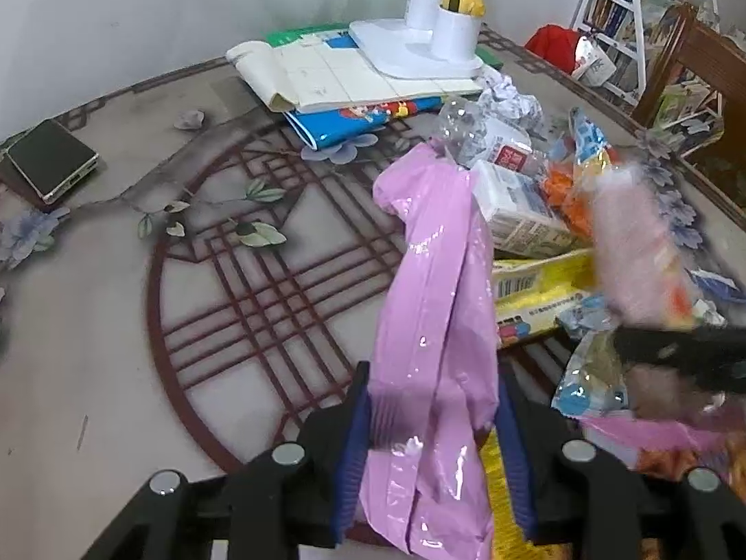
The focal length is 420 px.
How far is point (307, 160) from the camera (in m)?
0.373
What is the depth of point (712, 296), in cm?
36.4
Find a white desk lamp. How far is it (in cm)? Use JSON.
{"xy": [433, 35], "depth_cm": 47.1}
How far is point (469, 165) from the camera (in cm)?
36.7
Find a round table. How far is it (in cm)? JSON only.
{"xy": [97, 317], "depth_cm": 23.2}
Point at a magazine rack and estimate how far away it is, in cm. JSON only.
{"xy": [632, 7], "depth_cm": 80.5}
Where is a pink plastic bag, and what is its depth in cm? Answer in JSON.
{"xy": [436, 282], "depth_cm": 11.6}
